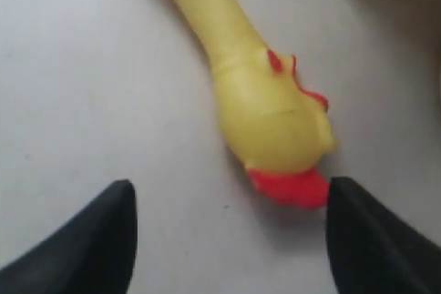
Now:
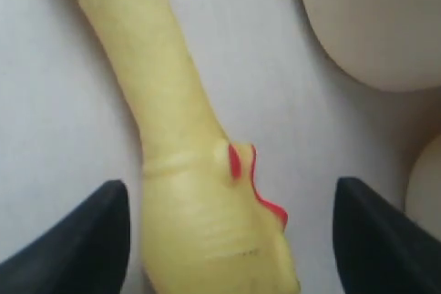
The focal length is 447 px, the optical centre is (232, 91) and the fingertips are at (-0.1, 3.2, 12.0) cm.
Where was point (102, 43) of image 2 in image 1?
out of view
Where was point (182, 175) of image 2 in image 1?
[236, 70]
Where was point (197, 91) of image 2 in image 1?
[239, 17]
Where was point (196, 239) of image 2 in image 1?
[249, 106]
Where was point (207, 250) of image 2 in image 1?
[257, 111]
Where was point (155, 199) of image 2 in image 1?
[221, 88]
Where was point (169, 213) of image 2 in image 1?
[230, 93]
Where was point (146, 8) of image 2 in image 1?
out of view
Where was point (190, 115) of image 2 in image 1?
[236, 32]
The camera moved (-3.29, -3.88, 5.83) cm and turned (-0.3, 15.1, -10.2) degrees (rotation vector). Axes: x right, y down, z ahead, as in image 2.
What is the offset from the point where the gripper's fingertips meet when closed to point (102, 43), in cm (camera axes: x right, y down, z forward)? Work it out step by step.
Match in image 1: out of view, so can't triangulate
Estimated depth ≈ 14.5 cm
Right of the camera = (x − centre x) × depth ÷ focal length = (102 − 232) × 14.5 ÷ 447 = -4.2 cm
Down from the camera = (y − centre y) × depth ÷ focal length = (43 − 91) × 14.5 ÷ 447 = -1.6 cm
Offset = (right, down, depth) − fingertips = (-4.2, -1.6, 14.5) − (-0.1, 3.2, 12.0) = (-4.1, -4.8, 2.5) cm
Between the fingers? no
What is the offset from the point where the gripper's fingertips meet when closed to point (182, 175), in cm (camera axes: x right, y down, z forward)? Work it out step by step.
Match in image 1: (236, 70)
Lens distortion: small
Without the rotation = (236, 70) rotated by (0.3, -15.1, 10.2) degrees = (120, 57)
Parallax in y = 57 − 175 = -118 px
Pixels from centre = 57 − 91 = -34 px
Depth = (focal length × move down − pixels from centre × move ahead) ÷ parallax = (447 × (-3.88) − (-34) × 5.83) ÷ (-118) = (-1734.36 − (-198.22)) ÷ (-118) = -1536.14 ÷ (-118) = 13.0 cm
Right of the camera = (x − centre x) × depth ÷ focal length = (182 − 232) × 13.0 ÷ 447 = -1.5 cm
Down from the camera = (y − centre y) × depth ÷ focal length = (175 − 91) × 13.0 ÷ 447 = 2.4 cm
Offset = (right, down, depth) − fingertips = (-1.5, 2.4, 13.0) − (-0.1, 3.2, 12.0) = (-1.4, -0.8, 1.0) cm
Between the fingers? maybe
